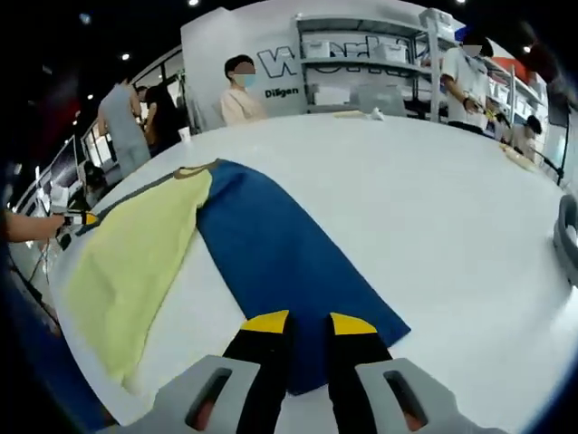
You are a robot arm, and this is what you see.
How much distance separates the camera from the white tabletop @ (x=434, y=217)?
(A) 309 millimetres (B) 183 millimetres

(B) 183 millimetres

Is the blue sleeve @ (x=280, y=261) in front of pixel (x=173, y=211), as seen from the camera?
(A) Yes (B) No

(A) Yes

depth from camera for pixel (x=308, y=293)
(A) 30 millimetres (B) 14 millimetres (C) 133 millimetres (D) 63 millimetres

(C) 133 millimetres

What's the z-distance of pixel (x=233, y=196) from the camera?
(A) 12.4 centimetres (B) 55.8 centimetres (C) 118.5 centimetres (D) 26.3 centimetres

(D) 26.3 centimetres

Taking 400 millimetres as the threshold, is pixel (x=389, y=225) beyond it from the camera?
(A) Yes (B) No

(B) No

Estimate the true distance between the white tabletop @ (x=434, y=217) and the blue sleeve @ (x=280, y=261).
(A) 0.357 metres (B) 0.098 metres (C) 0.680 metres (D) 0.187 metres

(D) 0.187 metres

